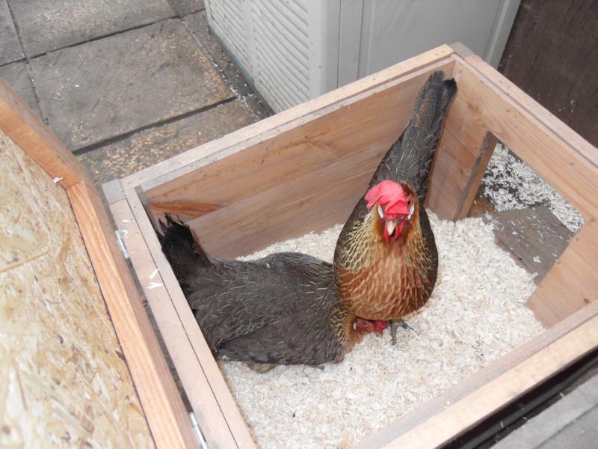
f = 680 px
Input: Now determine: the dark grey hen at pixel (264, 304) or the concrete paving slab at pixel (125, 83), which is farther from the camera?
Output: The concrete paving slab
Input: Compare the depth of the spot at pixel (134, 103) and the spot at pixel (293, 166). Which is farther?
Output: The spot at pixel (134, 103)
Input: From where this photo was taken, how far away is the spot at pixel (464, 325)?
Output: 1.135 meters
